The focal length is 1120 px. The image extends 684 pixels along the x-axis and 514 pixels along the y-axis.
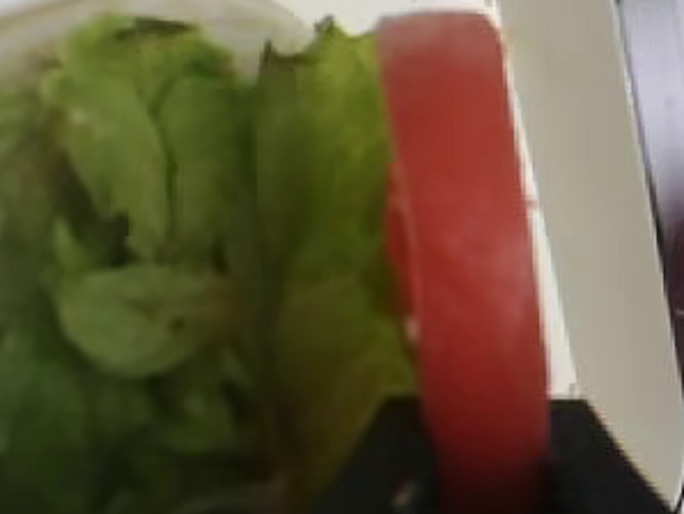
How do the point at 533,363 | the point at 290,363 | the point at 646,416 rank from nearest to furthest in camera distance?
the point at 533,363
the point at 290,363
the point at 646,416

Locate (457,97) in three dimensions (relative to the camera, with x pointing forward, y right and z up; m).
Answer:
(0.105, 0.011, 0.015)

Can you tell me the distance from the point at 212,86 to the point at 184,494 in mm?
60

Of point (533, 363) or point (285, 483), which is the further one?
point (285, 483)

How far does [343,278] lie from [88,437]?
0.039 meters

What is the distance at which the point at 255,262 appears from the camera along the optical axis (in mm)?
160

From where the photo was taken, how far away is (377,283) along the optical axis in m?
0.153

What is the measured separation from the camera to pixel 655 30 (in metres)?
0.222

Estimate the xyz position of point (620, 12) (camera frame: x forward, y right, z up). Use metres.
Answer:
(0.216, 0.055, 0.048)

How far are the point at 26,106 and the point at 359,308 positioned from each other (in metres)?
0.049

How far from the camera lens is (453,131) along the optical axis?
10.4 centimetres

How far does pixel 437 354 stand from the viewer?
0.341 ft

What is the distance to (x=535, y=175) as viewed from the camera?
0.242 meters

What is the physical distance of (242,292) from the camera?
15.1cm

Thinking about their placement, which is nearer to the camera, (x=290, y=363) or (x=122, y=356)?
(x=122, y=356)

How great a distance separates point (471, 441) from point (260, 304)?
0.057m

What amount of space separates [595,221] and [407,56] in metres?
0.138

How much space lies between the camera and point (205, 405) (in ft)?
0.450

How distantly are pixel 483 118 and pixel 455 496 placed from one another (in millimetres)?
36

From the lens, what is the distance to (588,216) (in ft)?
0.784

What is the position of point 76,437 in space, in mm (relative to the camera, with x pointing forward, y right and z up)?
(137, -30, -21)

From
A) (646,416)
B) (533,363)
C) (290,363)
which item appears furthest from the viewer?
(646,416)
